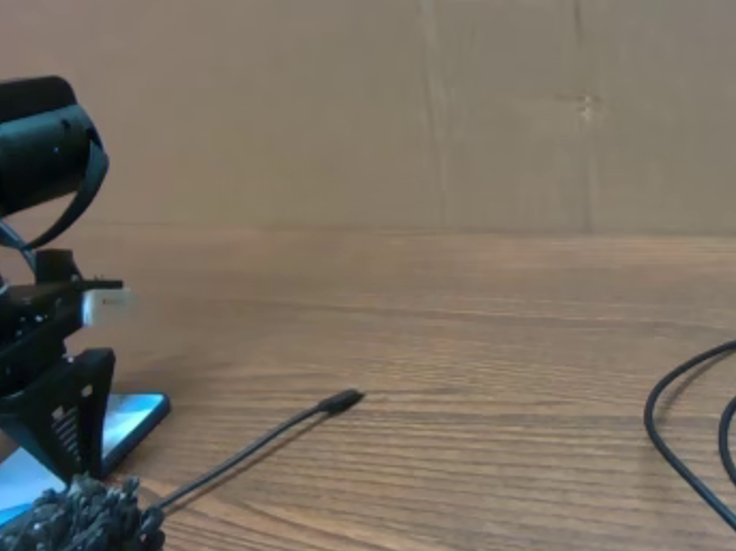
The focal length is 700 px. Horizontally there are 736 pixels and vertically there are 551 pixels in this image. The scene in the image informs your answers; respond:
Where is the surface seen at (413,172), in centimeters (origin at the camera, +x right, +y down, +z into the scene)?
(4.7, -10.3, 69.9)

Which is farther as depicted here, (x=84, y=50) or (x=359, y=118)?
(x=84, y=50)

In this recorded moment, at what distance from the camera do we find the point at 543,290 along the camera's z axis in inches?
21.47

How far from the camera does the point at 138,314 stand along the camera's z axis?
2.182 ft

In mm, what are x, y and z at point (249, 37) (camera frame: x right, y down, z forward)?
(-116, -241, 726)

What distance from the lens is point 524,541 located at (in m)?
0.325

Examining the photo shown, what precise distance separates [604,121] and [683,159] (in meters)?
0.076

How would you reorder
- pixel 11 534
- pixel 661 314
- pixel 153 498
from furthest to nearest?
pixel 661 314 > pixel 153 498 > pixel 11 534

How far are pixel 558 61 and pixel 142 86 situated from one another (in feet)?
1.572

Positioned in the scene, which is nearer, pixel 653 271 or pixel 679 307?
pixel 679 307

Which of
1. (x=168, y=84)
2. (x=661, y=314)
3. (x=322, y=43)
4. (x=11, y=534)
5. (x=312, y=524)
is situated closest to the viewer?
(x=11, y=534)

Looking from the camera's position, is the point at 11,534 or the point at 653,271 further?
the point at 653,271

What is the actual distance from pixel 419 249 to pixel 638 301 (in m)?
0.230

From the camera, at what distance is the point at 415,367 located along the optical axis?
0.483 m

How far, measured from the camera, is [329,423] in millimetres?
448

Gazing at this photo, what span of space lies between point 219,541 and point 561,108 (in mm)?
437

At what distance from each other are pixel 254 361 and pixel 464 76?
313 millimetres

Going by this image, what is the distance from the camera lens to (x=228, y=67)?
2.472ft

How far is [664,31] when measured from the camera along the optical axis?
0.528 metres

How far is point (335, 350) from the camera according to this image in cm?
52.8

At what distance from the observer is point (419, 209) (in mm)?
712

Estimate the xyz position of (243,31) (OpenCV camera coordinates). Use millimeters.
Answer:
(-122, -247, 725)

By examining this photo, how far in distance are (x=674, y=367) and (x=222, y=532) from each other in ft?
0.922
